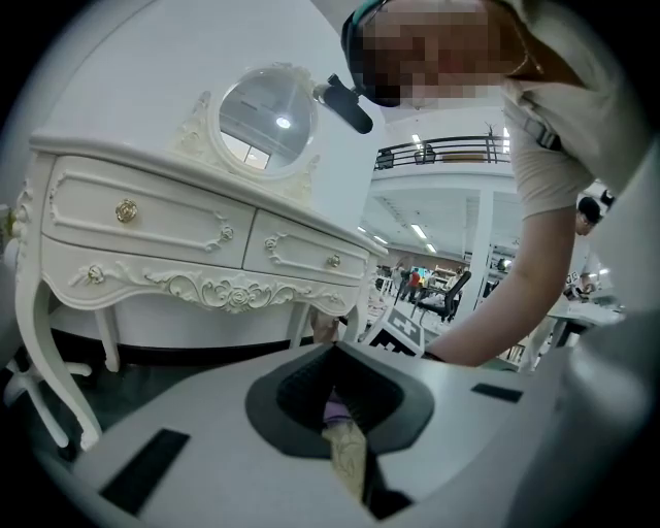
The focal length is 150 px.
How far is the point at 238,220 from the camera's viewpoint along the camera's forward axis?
0.808 feet

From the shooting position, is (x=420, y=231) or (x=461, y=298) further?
(x=420, y=231)

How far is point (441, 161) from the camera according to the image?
242.9 cm

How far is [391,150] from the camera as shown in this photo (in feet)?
10.82

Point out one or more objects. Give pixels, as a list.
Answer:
- oval mirror (262,120)

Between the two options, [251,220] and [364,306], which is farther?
[364,306]

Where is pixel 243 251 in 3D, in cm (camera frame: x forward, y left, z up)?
(26.6, 15.9, 2.4)

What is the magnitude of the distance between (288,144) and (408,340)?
0.89m

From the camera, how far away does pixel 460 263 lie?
4567mm

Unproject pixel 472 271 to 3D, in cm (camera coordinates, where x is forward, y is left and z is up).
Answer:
(171.4, -200.0, -10.9)

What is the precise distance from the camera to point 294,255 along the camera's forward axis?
13.06 inches

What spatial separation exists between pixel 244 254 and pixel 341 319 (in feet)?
1.88

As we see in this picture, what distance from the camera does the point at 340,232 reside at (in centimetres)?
38.3

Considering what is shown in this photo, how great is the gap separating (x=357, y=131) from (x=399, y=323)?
125.0 cm

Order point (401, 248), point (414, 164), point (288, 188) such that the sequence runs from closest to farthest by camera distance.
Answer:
point (288, 188), point (414, 164), point (401, 248)

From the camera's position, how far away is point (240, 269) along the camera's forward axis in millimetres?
272

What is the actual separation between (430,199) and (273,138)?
11.846 ft

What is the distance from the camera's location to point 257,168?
21.74 inches
